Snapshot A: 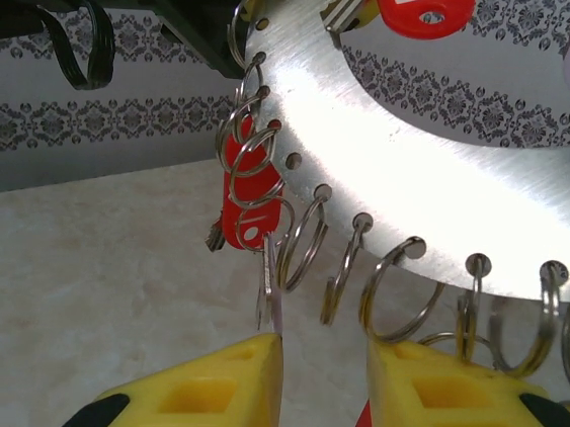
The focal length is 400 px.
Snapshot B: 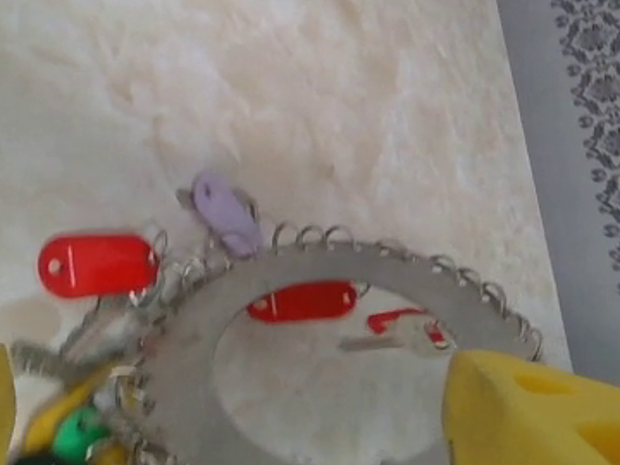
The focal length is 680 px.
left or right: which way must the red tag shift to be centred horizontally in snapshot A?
left
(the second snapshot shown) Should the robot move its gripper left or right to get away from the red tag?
right
